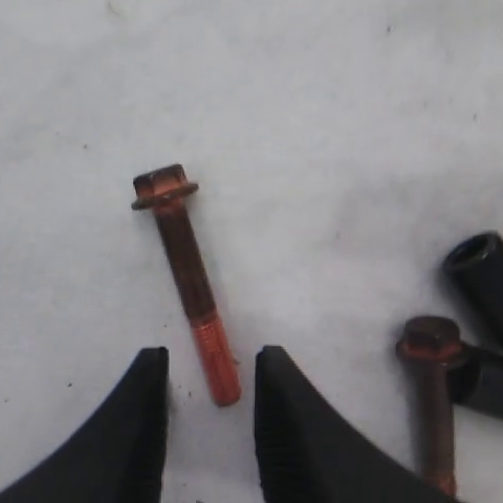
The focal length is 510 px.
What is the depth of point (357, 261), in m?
0.173
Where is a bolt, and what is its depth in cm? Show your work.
Location: (184, 279)
Edge pixels: (158, 168), (202, 369)
Size in pixels = sqrt((202 - 158)**2 + (369 - 168)**2) = 206 px
Real size ~ 6.8 cm
Distance from the camera = focal length * real size / size in pixels = 510 * 6.8 / 206 = 16.8 cm
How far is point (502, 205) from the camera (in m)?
0.169
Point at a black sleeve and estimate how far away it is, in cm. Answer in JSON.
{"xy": [493, 283], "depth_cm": 15.7}
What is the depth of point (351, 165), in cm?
16.8
